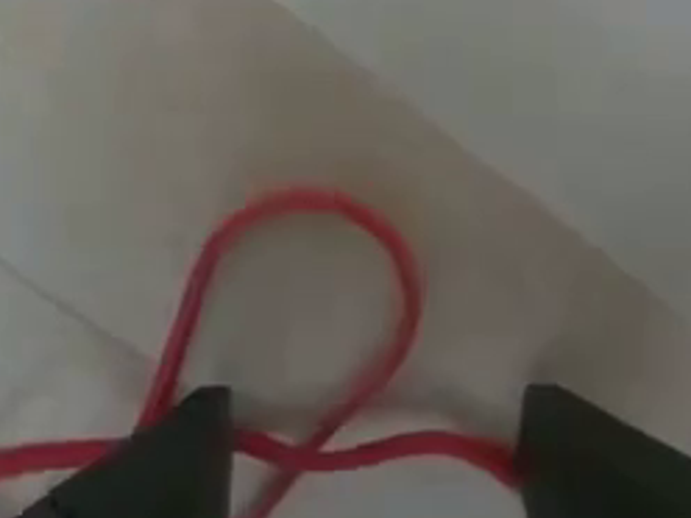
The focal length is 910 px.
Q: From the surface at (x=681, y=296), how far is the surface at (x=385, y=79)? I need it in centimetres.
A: 4.0 cm
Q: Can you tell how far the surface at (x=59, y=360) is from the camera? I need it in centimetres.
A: 10.7 cm
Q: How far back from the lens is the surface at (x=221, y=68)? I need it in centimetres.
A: 9.5 cm
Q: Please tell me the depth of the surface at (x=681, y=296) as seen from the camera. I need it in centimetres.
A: 10.1 cm
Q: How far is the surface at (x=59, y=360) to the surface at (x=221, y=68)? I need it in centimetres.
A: 4.0 cm
